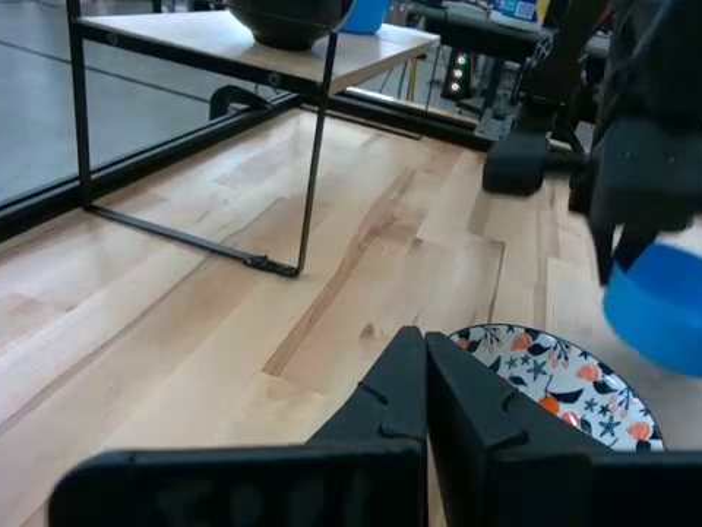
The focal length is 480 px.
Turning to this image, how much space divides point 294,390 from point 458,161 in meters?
0.470

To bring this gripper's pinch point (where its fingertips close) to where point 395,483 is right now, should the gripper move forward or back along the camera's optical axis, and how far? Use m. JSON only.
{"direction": "back", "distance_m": 0.073}

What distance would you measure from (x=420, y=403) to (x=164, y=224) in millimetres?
410

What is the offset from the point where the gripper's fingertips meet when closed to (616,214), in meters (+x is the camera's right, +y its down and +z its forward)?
(0.113, -0.044, 0.116)

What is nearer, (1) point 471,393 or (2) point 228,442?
(1) point 471,393

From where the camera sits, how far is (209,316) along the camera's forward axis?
345 millimetres

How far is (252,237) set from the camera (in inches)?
17.29

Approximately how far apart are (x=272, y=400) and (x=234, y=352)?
0.154 ft

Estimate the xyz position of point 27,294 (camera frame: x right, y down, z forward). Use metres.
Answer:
(-0.222, 0.022, 0.340)

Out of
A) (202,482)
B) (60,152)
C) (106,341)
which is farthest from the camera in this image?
(60,152)

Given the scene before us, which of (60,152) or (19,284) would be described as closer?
(19,284)

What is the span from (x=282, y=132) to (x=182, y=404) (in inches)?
18.51

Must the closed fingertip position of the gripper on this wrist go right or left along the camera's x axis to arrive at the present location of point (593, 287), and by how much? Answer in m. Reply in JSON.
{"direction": "right", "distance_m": 0.219}

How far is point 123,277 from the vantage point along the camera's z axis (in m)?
0.367

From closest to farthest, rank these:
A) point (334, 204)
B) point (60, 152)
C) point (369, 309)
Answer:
point (369, 309)
point (334, 204)
point (60, 152)

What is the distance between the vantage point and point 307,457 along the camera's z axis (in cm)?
3.6

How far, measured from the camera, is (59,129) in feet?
7.653

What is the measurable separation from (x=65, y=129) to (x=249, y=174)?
224.8 cm

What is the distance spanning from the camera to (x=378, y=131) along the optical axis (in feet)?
2.371

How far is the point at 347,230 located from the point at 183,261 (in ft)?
0.514

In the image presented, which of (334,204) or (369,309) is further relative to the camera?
(334,204)

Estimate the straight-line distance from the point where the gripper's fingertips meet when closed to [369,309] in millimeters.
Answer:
266

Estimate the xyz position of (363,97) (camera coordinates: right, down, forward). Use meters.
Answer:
(0.023, -0.285, 0.817)

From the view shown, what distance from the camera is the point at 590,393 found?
0.276 meters

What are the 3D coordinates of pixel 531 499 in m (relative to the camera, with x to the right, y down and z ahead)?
(0.019, 0.024, 0.047)

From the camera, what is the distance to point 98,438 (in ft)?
0.841

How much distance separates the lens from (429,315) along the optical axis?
1.242ft
